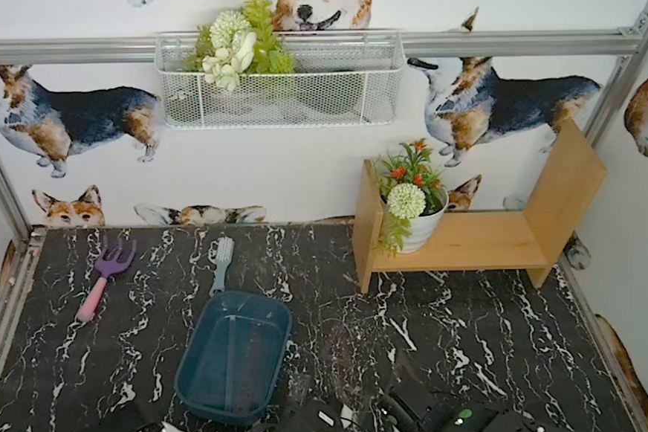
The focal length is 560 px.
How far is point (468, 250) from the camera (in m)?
1.098
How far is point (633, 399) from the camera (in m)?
1.023
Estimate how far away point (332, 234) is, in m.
1.233
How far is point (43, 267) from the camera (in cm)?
117.7
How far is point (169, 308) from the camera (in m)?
1.102
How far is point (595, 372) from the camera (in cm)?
100.6
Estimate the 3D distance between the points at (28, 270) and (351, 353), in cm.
71.0
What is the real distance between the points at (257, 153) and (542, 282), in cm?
63.3
